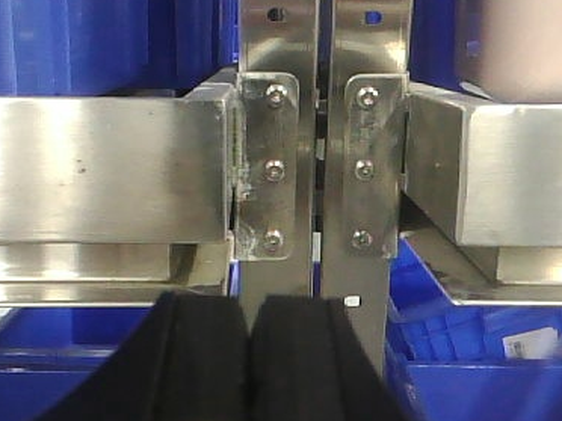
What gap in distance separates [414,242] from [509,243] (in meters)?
0.124

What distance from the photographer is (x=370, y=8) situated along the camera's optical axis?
0.441 meters

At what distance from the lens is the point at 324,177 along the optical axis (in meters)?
0.458

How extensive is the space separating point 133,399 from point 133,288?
31.3 centimetres

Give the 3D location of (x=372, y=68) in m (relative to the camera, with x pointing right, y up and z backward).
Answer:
(0.054, 0.085, -0.448)

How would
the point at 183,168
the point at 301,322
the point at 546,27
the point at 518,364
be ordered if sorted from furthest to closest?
the point at 518,364, the point at 546,27, the point at 183,168, the point at 301,322

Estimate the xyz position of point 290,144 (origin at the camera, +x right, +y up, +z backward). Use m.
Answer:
(0.006, 0.039, -0.440)

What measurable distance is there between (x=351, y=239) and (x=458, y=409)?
0.569 meters

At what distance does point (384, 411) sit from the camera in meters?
0.087

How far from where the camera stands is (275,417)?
0.275ft

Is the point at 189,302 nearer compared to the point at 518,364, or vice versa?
the point at 189,302

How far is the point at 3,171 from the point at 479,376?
76.5 centimetres

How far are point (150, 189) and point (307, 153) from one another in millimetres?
131

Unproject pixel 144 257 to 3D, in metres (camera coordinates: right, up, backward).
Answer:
(-0.072, -0.025, -0.391)

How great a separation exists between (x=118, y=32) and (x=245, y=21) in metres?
0.241

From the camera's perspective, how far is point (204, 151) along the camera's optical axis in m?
0.351

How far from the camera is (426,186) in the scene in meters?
0.424

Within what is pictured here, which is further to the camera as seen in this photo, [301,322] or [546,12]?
[546,12]

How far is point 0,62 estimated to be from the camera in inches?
15.35

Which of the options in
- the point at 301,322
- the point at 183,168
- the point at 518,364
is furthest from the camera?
the point at 518,364

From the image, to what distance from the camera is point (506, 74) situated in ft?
1.605

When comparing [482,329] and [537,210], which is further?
[482,329]

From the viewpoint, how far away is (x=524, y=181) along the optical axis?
364 millimetres
